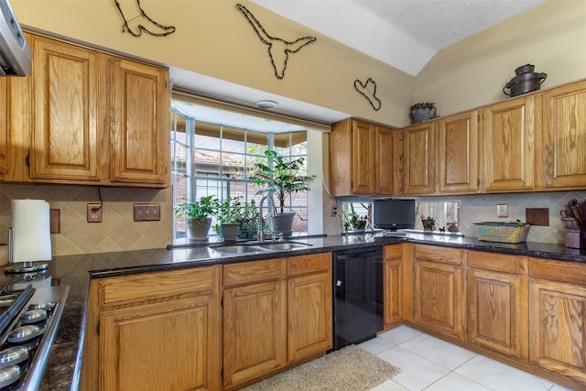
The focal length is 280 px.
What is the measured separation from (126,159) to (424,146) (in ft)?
9.31

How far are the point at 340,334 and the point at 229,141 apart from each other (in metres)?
2.10

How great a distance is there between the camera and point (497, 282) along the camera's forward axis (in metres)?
2.21

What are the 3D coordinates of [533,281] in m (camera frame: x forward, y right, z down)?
(2.03, 1.74, 0.62)

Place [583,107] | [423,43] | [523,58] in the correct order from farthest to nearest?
1. [423,43]
2. [523,58]
3. [583,107]

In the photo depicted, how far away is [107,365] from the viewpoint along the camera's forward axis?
143 cm

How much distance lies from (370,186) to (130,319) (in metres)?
2.43

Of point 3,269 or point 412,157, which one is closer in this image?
point 3,269

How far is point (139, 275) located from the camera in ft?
4.98

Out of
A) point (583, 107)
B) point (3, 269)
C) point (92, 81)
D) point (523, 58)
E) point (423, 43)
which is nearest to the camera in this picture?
point (3, 269)

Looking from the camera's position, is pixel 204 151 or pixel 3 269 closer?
pixel 3 269

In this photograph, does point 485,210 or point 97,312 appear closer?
point 97,312

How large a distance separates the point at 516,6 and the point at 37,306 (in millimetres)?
3866

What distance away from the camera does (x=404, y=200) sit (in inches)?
127

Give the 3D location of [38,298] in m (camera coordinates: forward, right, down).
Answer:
(0.99, -0.90, 0.36)

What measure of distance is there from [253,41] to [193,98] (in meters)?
0.64

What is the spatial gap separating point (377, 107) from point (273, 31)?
4.52 ft

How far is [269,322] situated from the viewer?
196 centimetres

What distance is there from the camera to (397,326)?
2.86 metres

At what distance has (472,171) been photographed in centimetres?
266

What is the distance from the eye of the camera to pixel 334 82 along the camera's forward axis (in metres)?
2.67

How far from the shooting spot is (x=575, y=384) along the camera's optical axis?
187 cm

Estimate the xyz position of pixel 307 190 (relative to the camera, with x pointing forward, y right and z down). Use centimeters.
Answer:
(312, 16, -5)
